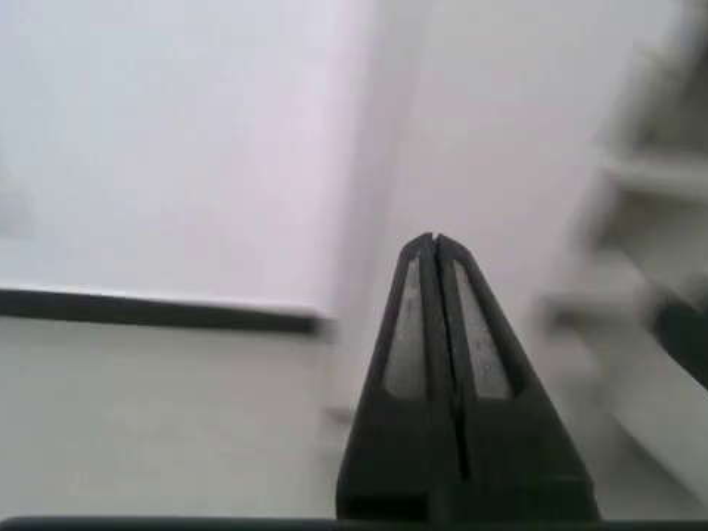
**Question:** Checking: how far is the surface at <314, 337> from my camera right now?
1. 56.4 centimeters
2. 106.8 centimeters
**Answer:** 2

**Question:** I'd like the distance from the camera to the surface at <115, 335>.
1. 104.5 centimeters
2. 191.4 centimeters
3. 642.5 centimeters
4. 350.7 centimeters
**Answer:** 1

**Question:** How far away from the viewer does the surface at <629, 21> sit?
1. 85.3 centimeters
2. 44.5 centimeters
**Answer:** 2

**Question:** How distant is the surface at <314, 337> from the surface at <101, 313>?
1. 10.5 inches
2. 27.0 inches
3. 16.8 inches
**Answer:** 3

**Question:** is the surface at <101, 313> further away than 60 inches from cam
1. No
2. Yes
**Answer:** 1

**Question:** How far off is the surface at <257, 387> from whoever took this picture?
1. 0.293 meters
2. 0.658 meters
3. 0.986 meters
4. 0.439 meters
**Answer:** 3

